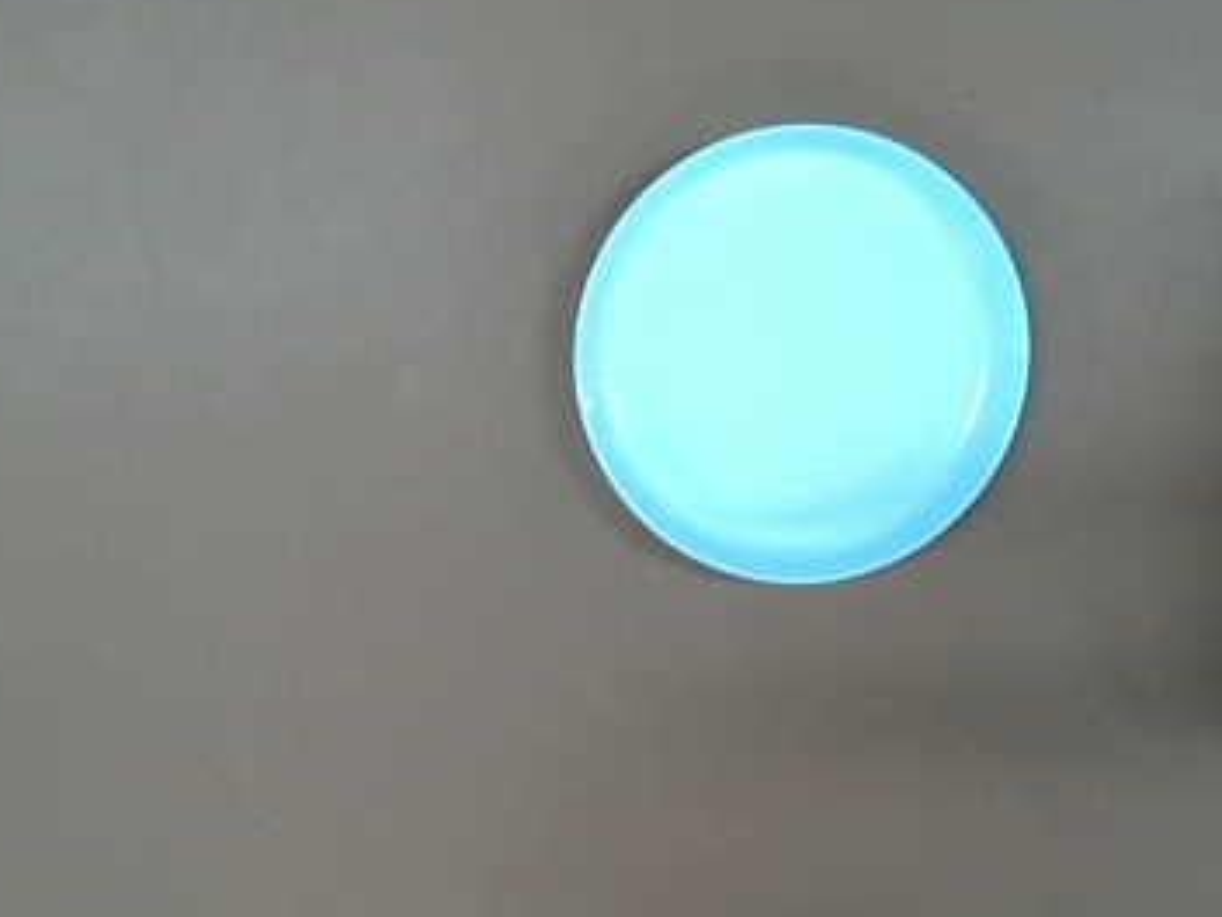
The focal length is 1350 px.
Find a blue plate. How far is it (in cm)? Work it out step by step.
Position in the image: (803, 324)
Opposite edges: (803, 126), (803, 581)
Span in the image = 581 - 126 = 455 px
Real span ≈ 18.6 cm
Depth = focal length * real span / span in the image = 1350 * 18.6 / 455 = 55.2 cm
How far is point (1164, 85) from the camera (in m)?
0.548
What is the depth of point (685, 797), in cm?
60.4
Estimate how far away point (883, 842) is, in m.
0.607
